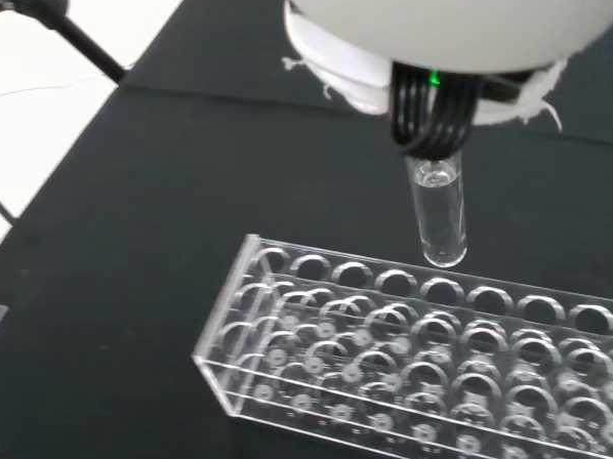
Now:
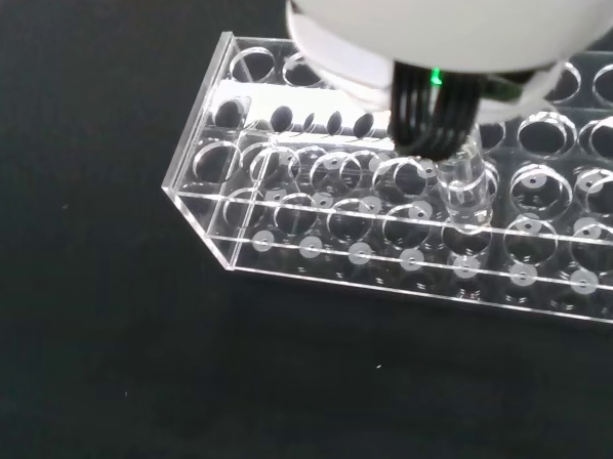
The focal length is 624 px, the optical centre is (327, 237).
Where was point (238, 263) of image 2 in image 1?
[240, 412]
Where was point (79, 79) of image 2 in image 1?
[128, 236]
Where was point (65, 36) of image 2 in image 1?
[120, 198]
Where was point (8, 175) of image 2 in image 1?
[59, 312]
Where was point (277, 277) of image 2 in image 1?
[270, 427]
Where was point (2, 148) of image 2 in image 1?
[56, 288]
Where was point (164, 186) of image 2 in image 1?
[193, 355]
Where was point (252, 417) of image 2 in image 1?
out of view
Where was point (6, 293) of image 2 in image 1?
[44, 416]
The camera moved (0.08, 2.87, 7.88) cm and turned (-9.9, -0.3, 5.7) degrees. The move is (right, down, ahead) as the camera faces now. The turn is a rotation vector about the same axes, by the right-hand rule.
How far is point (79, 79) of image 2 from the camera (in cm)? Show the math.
Match in image 1: (128, 236)
Lens distortion: small
With the camera's turn undone = (128, 236) rotated by (9.9, 0.3, -5.7) degrees = (125, 147)
Disparity in y = 147 - 79 = 68 px
Pixels from centre = 147 - 237 = -90 px
Depth = (focal length · move down - pixels from centre · move ahead) / disparity = (624 · 2.87 - (-90) · 7.88) / 68 = (1790.88 - (-709.2)) / 68 = 2500.08 / 68 = 36.8 cm
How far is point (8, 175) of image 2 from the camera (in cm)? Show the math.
Match in image 1: (59, 312)
Lens distortion: small
With the camera's turn undone = (59, 312) rotated by (9.9, 0.3, -5.7) degrees = (69, 230)
Disparity in x = 69 - 8 = 61 px
Pixels from centre = 69 - 327 = -258 px
Depth = (focal length · move right - pixels from centre · move ahead) / disparity = (624 · 0.08 - (-258) · 7.88) / 61 = (49.92 - (-2033.04)) / 61 = 2082.96 / 61 = 34.1 cm
